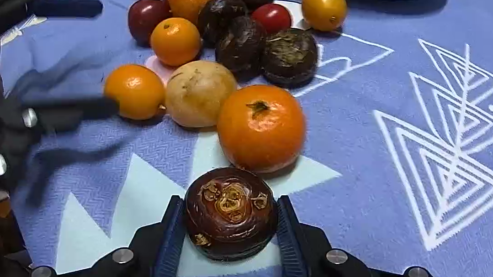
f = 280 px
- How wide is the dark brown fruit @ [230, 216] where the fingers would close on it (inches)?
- 1.5 inches
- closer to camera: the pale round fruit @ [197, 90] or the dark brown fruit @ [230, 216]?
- The dark brown fruit
